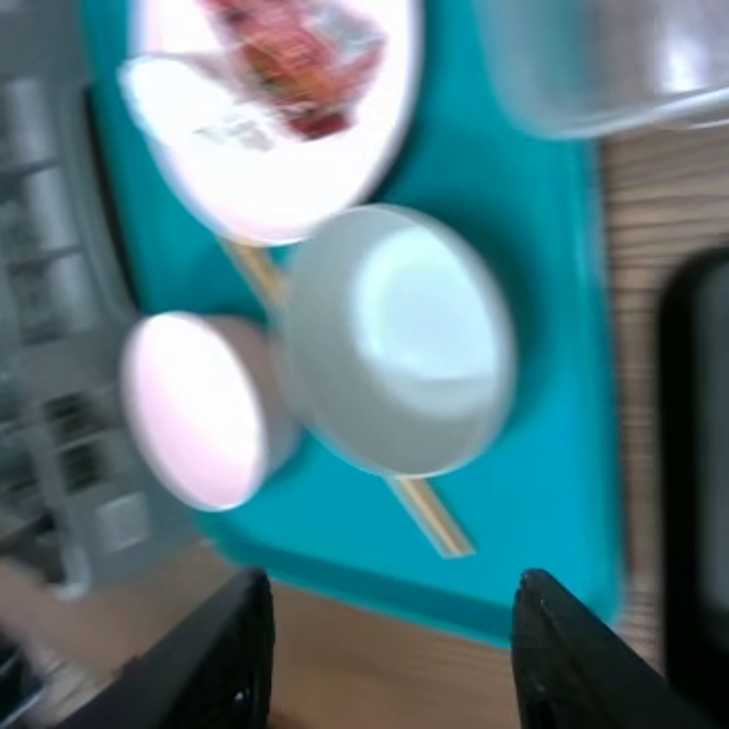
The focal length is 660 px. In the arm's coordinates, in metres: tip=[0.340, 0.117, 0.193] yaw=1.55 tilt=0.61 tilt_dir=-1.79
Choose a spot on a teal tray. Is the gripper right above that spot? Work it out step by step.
Teal tray: at (505, 183)
Spot straight below the gripper: (687, 320)
Gap right in the image ≈ -0.080 m
Gap up in the image ≈ 0.048 m
Image right, in the arm's axes = (cos(yaw), sin(yaw)) = (cos(1.55), sin(1.55)) = (0.021, 1.000)
Image up, in the arm's axes = (-sin(yaw), cos(yaw)) = (-1.000, 0.021)
Move = gap right · image right + gap up · image up = -0.080 · (0.021, 1.000) + 0.048 · (-1.000, 0.021) = (-0.050, -0.079) m
New position = tip + move = (0.340, 0.117) + (-0.050, -0.079) = (0.290, 0.038) m
Length of the move = √((-0.050)² + (-0.079)²) = 0.093 m
Lined up (within 0.02 m)? 0.093 ≥ 0.02, so no
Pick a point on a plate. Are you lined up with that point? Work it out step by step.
Plate: at (262, 193)
Spot straight below the gripper: (687, 320)
Gap right in the image ≈ -0.218 m
Gap up in the image ≈ 0.038 m
Image right, in the arm's axes = (cos(yaw), sin(yaw)) = (cos(1.55), sin(1.55)) = (0.021, 1.000)
Image up, in the arm's axes = (-sin(yaw), cos(yaw)) = (-1.000, 0.021)
Move = gap right · image right + gap up · image up = -0.218 · (0.021, 1.000) + 0.038 · (-1.000, 0.021) = (-0.043, -0.217) m
New position = tip + move = (0.340, 0.117) + (-0.043, -0.217) = (0.297, -0.100) m
Length of the move = √((-0.043)² + (-0.217)²) = 0.221 m
Lined up (within 0.02 m)? 0.221 ≥ 0.02, so no
